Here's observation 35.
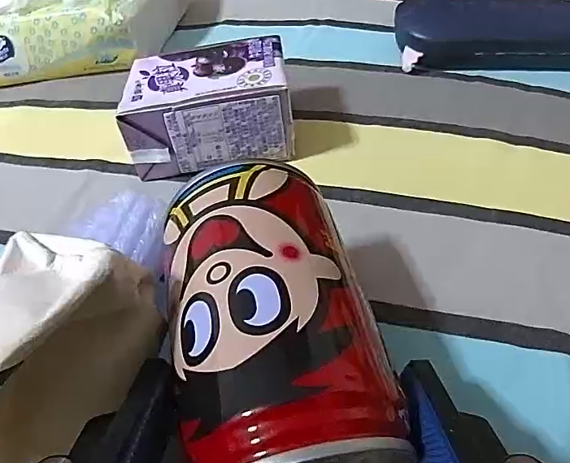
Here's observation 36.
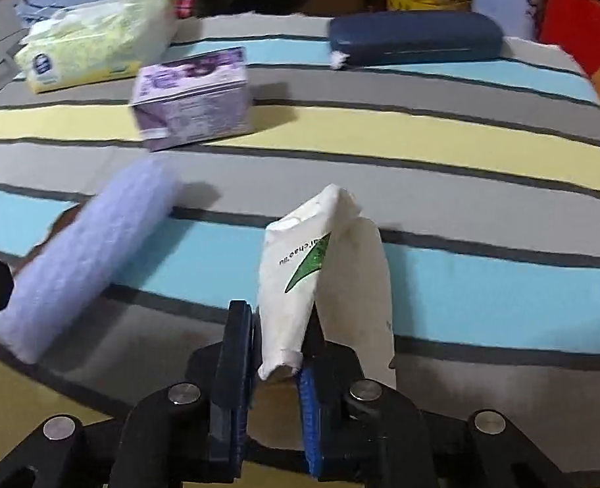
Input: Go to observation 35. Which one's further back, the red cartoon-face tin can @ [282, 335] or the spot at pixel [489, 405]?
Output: That's the spot at pixel [489, 405].
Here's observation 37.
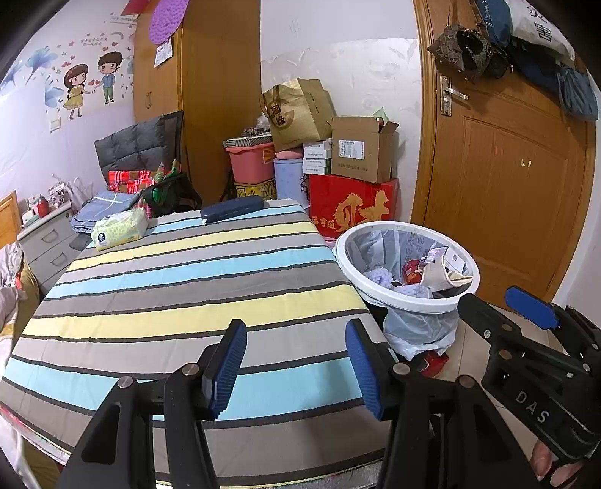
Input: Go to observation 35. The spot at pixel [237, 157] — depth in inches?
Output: I'd say 8.1 inches.
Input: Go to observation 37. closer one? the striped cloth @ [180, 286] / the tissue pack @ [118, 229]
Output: Going with the striped cloth.
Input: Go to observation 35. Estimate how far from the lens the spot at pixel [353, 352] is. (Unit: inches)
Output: Approximately 3.7 inches.
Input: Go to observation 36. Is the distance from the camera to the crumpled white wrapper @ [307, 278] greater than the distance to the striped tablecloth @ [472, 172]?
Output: No
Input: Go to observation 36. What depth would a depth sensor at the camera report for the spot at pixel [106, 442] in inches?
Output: The camera is 2.6 inches from the spot at pixel [106, 442].
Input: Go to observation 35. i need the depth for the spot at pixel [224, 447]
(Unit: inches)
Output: 3.3 inches.
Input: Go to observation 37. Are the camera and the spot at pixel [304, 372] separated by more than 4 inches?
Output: Yes
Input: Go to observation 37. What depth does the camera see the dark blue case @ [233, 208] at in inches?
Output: It's about 19.4 inches away.
